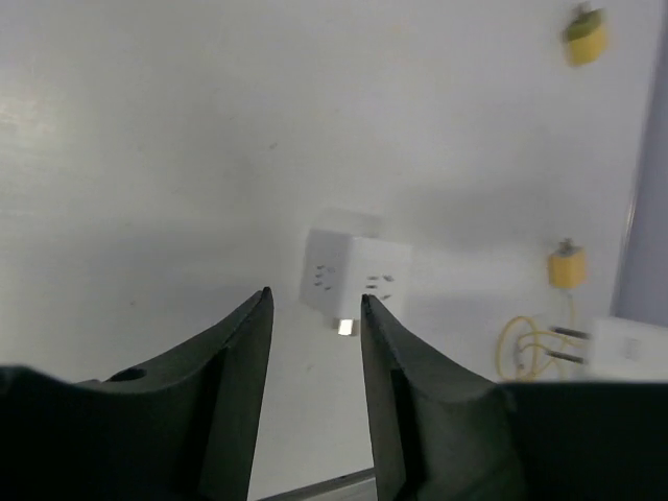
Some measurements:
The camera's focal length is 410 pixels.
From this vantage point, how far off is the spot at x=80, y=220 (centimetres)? ~23.9 cm
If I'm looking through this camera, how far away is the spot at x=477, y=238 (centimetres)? ~43.7 cm
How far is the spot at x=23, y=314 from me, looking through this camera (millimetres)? ~230 mm
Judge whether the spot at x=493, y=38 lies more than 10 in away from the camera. yes
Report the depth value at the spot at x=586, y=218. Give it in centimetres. ~55.8 cm
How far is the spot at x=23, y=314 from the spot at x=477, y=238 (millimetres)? ~394 mm
